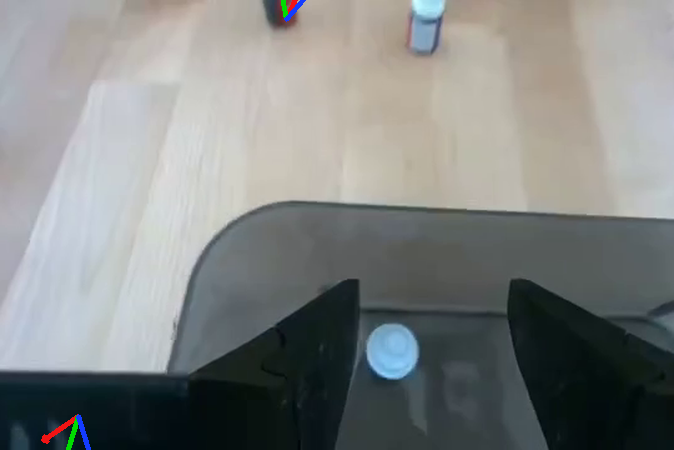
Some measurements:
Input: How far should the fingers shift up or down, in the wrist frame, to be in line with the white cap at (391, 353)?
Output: About 2.8 cm down.
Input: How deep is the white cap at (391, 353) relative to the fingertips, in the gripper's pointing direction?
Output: Estimated 1.5 cm.
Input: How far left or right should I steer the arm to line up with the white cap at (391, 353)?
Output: 1.0 cm to the left, more or less.
